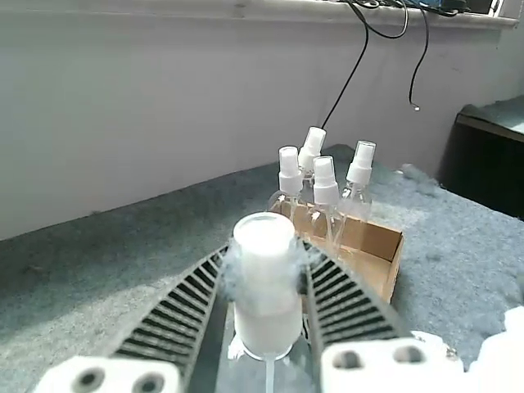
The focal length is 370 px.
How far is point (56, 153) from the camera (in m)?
0.424
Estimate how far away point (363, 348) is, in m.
0.079
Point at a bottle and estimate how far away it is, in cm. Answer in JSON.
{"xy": [312, 147], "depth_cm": 39.2}
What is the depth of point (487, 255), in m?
0.471
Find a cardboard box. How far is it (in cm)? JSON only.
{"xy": [377, 258], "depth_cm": 44.7}
